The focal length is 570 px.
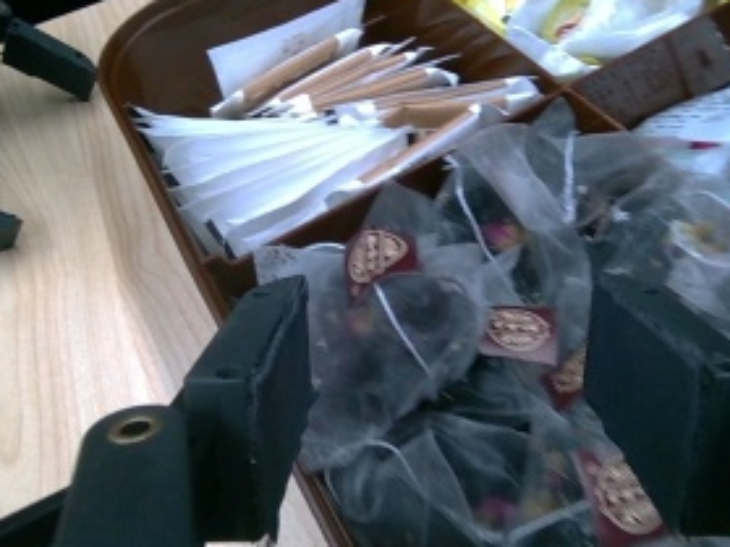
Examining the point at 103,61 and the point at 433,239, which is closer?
the point at 433,239

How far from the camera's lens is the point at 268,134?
0.18 metres

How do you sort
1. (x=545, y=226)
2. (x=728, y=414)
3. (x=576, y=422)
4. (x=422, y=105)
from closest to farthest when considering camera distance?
(x=728, y=414)
(x=576, y=422)
(x=545, y=226)
(x=422, y=105)

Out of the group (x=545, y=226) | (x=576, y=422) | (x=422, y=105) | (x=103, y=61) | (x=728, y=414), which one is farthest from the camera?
(x=103, y=61)

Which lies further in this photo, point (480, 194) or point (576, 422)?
point (480, 194)

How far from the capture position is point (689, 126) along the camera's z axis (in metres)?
0.19

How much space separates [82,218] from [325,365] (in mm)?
172

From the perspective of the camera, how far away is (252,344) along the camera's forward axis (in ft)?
0.26

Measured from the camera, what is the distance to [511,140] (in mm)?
161

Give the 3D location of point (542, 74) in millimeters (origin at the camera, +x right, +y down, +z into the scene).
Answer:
(59, -65, 184)

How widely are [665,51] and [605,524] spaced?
16.5cm

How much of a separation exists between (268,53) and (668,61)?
0.496ft

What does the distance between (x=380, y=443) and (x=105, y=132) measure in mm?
233

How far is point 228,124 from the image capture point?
0.634 feet

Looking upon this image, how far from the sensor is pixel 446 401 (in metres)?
0.13

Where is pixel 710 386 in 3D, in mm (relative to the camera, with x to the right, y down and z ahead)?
(42, 14, 67)

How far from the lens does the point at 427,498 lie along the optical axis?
0.375 ft

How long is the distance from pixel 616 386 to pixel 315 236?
0.10m

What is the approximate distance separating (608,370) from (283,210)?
104 millimetres

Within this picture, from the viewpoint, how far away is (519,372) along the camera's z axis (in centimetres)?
13.4

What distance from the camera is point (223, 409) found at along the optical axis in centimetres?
7.0

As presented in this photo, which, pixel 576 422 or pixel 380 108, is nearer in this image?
pixel 576 422

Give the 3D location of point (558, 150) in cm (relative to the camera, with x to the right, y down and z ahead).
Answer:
(5.6, -3.5, 16.0)
